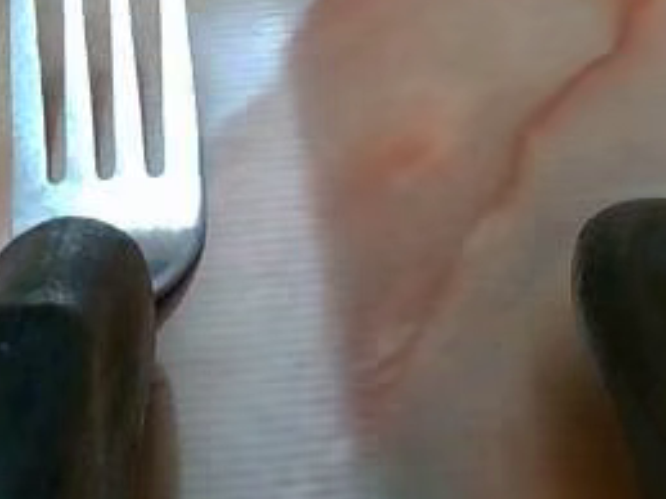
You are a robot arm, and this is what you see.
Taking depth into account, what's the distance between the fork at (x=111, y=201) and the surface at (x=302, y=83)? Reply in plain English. The straight-line distance between the fork at (x=111, y=201) and the surface at (x=302, y=83) is 3.1 cm.
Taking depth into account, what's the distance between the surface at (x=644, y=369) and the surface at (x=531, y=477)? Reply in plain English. The straight-line distance between the surface at (x=644, y=369) and the surface at (x=531, y=477) is 2.2 cm.
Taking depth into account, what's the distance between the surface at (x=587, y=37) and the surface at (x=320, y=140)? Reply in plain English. The straight-line distance between the surface at (x=587, y=37) and the surface at (x=320, y=140) is 4.0 cm.
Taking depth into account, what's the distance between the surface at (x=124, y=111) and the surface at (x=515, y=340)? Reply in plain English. The straight-line distance between the surface at (x=124, y=111) and the surface at (x=515, y=340) is 5.5 cm.
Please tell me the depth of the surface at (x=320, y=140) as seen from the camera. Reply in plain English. Looking through the camera, the surface at (x=320, y=140) is about 13.0 cm away.
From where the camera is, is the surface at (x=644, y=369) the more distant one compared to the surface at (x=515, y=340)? No.
